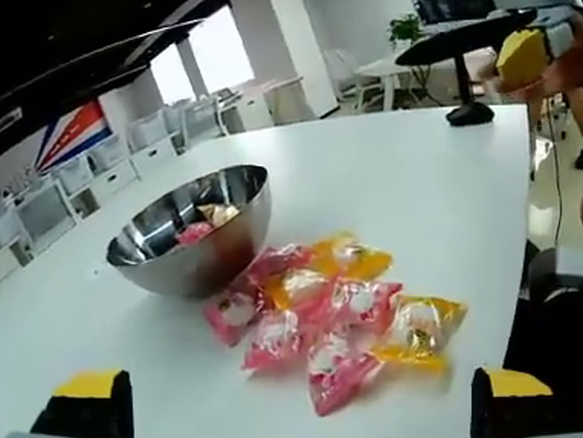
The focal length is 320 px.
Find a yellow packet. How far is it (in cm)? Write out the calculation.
Pixel: (341, 254)
Endpoints: (315, 250), (391, 261)
Apparent size = sqrt((391 - 315)^2 + (261 - 250)^2) = 77 px
Real size ≈ 7.4 cm
Depth = focal length * real size / apparent size = 320 * 7.4 / 77 = 30.8 cm
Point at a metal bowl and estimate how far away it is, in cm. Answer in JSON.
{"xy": [167, 261], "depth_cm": 24.8}
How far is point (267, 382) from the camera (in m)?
0.215
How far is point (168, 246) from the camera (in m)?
0.354
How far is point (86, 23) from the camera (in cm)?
292.3
